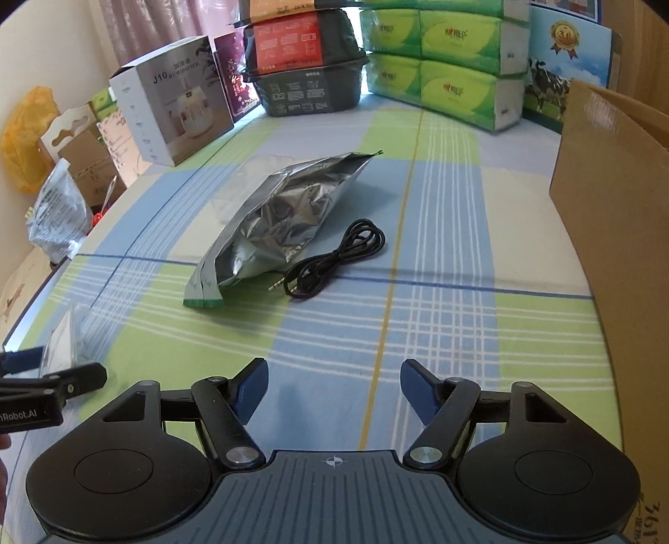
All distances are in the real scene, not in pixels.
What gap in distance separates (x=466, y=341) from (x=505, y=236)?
0.109 m

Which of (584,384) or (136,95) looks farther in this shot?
(136,95)

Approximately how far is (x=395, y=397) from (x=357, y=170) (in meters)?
0.172

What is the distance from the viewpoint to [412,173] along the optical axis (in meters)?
0.304

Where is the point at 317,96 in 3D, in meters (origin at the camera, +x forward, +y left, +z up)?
(0.422, 0.025, 0.301)

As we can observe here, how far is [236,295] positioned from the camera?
234 mm

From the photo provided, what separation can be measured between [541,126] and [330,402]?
1.642ft

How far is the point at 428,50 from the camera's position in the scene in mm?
335

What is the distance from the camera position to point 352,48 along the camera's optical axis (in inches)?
14.66

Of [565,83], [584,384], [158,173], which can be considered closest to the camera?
[584,384]

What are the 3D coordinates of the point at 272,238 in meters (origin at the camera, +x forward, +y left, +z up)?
(0.225, 0.045, 0.037)

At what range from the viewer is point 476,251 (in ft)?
0.745

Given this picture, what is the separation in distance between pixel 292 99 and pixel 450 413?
0.501 meters

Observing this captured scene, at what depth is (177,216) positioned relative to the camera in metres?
0.321

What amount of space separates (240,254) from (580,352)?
0.241 meters

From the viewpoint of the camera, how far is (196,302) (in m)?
0.221

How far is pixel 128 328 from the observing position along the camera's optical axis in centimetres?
22.9

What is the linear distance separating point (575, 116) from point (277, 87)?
0.415 meters

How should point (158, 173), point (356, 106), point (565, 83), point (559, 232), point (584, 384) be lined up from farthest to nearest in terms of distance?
point (356, 106) > point (158, 173) > point (565, 83) > point (559, 232) > point (584, 384)

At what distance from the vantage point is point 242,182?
341mm

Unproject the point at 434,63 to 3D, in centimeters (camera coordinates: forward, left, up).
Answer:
(34.3, -14.3, 32.0)

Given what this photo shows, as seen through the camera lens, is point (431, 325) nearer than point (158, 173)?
Yes
